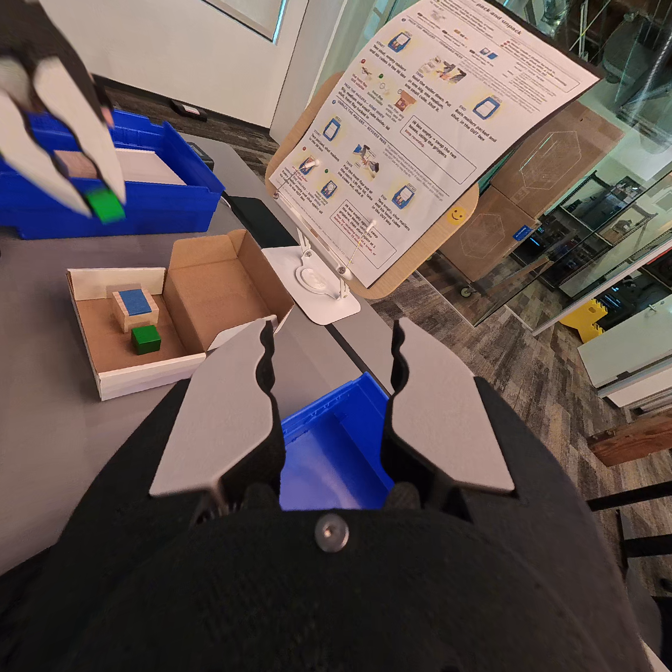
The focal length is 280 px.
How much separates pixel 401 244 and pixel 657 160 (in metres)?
6.579

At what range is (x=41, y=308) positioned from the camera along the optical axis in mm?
340

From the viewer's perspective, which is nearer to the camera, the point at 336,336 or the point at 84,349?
the point at 84,349

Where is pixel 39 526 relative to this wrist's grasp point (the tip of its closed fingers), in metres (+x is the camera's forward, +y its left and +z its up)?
(0.093, 0.249, -0.168)

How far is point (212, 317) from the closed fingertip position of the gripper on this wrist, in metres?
0.287

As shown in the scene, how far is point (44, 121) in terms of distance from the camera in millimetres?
442

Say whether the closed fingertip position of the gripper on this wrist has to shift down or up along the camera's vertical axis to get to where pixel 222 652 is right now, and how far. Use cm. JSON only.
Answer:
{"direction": "down", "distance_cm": 4.9}

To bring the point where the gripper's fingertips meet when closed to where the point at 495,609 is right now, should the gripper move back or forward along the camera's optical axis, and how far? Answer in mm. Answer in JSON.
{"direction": "back", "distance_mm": 103}

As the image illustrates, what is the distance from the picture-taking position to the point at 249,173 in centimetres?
81.4

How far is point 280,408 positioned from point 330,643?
38.8cm

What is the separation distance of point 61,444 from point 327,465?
29.3cm

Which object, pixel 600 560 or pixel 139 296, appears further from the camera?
pixel 139 296

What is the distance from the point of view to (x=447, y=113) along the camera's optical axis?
39.8 centimetres

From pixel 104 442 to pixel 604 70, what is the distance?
24.817 ft

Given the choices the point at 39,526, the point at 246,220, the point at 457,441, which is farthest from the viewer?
the point at 246,220

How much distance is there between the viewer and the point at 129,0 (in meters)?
1.960

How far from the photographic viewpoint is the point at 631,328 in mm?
3477

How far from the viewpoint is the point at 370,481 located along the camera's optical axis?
41.0 cm

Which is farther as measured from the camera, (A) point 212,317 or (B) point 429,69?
(B) point 429,69

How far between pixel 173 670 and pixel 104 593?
1.9 centimetres

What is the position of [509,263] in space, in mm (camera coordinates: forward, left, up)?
(4328, -2668, 1115)

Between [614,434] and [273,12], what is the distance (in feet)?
15.171

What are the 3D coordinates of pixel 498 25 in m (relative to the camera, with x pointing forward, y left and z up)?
(0.415, -0.240, 0.457)

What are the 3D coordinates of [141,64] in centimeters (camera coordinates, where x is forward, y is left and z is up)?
(223.3, 153.7, 215.0)

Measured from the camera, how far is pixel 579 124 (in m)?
2.143

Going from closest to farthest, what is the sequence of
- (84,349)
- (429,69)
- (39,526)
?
(39,526) → (84,349) → (429,69)

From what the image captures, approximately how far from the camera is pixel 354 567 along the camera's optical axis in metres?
0.046
